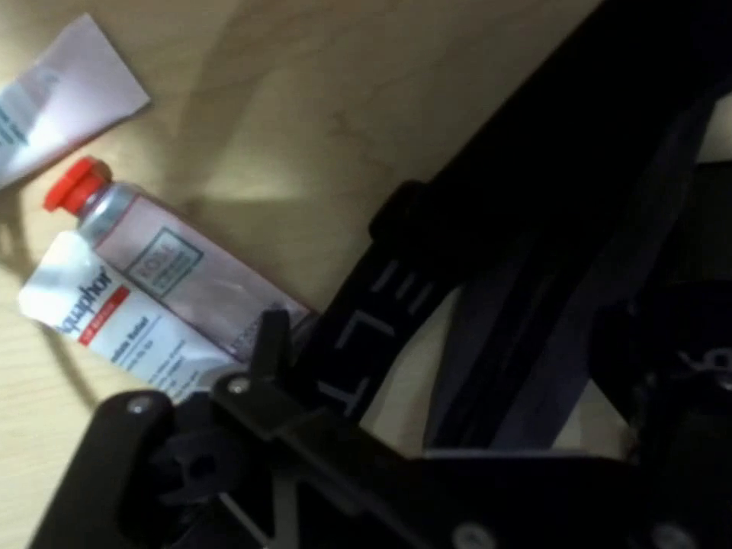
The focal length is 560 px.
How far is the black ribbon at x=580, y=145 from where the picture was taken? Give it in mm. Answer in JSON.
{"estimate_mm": 144}

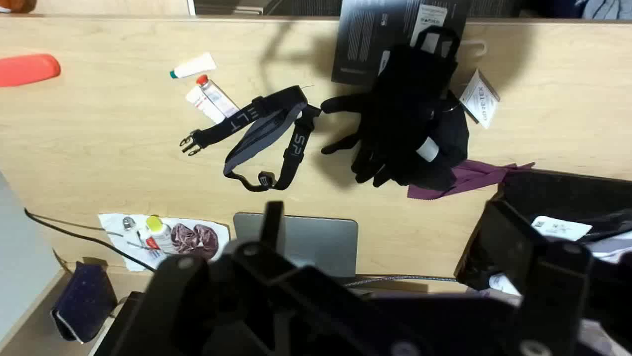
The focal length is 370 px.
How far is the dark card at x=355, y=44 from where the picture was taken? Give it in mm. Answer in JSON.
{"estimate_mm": 485}

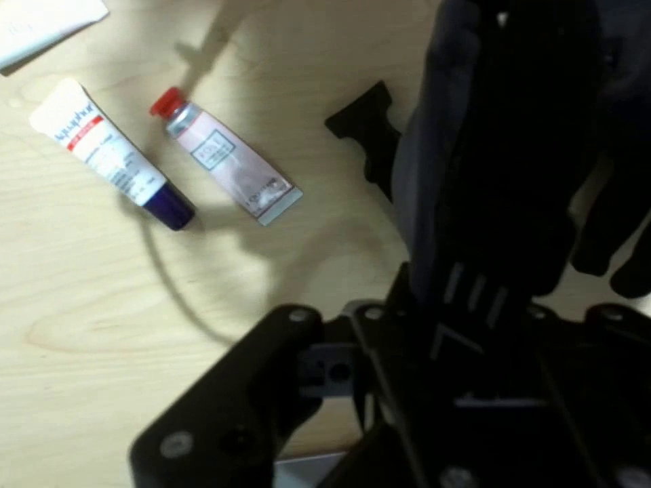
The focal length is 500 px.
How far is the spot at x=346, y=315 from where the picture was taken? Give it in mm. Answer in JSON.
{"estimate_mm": 126}

